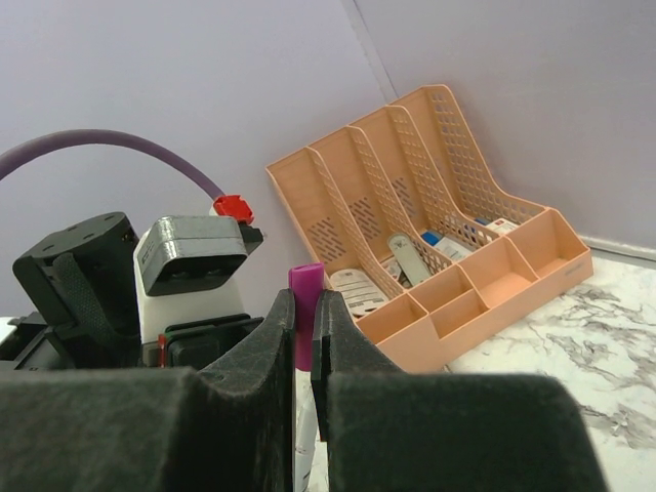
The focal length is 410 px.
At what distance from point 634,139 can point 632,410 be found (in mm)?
318

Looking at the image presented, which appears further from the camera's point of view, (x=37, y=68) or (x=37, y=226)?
(x=37, y=226)

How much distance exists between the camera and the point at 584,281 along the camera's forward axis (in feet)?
1.806

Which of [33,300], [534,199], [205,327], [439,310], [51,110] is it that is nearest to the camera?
[205,327]

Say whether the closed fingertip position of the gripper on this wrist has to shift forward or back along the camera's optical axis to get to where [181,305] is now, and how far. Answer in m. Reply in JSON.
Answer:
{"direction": "forward", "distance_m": 0.059}

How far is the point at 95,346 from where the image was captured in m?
0.270

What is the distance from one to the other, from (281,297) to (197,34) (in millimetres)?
650

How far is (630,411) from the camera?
390 millimetres

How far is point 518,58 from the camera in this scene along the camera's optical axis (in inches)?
21.61

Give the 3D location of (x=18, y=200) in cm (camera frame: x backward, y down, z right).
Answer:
(-57.8, -6.9, -45.0)

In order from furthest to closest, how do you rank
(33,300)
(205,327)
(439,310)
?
(439,310) → (33,300) → (205,327)

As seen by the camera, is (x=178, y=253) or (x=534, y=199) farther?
(x=534, y=199)

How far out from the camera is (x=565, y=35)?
1.579 feet

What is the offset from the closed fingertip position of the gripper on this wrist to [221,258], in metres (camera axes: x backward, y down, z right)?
(-0.042, -0.013, -0.044)

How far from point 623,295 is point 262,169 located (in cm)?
57.7

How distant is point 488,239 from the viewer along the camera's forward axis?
0.615 m

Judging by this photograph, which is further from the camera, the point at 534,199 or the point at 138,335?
the point at 534,199

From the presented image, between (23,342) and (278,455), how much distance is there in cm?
30.3

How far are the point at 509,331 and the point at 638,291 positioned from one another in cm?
16.1

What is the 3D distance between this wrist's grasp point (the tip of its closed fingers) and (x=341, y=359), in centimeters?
6.7

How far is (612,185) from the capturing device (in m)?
0.547

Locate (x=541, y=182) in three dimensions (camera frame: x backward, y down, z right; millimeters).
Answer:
(-641, -104, 339)

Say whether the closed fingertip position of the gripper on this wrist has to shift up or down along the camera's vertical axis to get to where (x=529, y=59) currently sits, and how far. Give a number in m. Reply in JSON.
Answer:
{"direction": "up", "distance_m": 0.271}

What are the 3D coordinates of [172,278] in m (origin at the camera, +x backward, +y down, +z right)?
(-0.189, 0.014, -0.074)

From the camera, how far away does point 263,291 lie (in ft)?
2.551

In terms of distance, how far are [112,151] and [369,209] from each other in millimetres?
443

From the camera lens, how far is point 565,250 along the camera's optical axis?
58.0 cm
